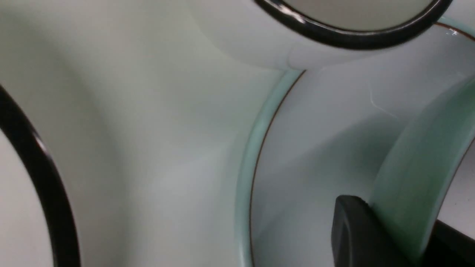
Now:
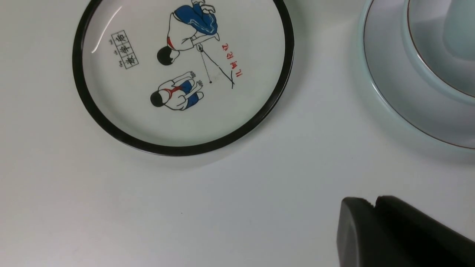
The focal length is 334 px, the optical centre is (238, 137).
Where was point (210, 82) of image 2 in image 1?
out of view
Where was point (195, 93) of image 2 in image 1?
out of view
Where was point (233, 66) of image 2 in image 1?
out of view
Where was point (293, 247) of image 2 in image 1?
out of view
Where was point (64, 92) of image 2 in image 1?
out of view
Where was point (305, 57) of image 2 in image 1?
[128, 249]
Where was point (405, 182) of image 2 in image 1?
out of view
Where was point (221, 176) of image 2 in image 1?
out of view
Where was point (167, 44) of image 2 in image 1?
out of view
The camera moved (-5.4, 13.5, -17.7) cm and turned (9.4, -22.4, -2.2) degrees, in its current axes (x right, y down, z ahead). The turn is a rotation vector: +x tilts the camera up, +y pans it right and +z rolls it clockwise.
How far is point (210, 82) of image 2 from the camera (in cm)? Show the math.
Match in image 1: out of view, so can't triangulate
Depth by eye ≈ 29.5 cm
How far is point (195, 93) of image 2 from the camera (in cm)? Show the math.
Match in image 1: out of view, so can't triangulate
Depth by eye ≈ 29.4 cm
